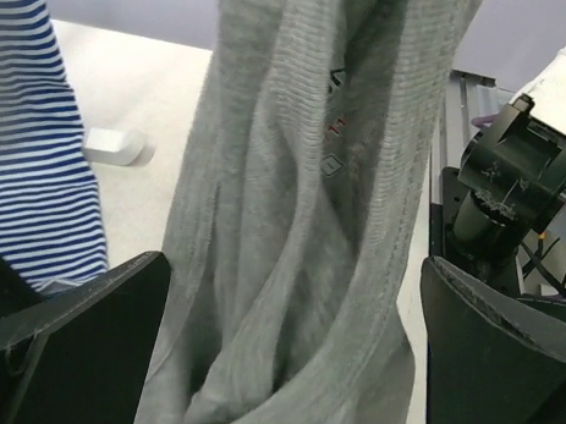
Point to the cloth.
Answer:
[311, 157]

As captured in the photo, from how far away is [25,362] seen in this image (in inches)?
3.16

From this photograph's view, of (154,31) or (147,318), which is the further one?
(154,31)

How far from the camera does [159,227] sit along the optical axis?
0.439m

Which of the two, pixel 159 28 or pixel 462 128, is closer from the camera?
pixel 462 128

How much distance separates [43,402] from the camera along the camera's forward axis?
8.5 centimetres

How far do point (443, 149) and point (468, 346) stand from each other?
0.478 metres

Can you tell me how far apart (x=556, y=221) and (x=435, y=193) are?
5.10 inches

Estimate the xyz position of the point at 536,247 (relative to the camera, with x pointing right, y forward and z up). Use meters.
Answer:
(0.247, 0.455, -0.035)

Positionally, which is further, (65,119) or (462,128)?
(462,128)

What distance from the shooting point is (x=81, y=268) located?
15.56 inches

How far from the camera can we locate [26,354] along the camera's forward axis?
0.265ft

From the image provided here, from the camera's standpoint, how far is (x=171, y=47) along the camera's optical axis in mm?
640

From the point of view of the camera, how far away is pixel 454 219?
453 millimetres

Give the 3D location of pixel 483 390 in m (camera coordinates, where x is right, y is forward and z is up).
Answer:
(0.041, 0.095, -0.036)

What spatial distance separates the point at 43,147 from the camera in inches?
17.90

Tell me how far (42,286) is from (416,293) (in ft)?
0.996

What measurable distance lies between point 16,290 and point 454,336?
0.939 feet
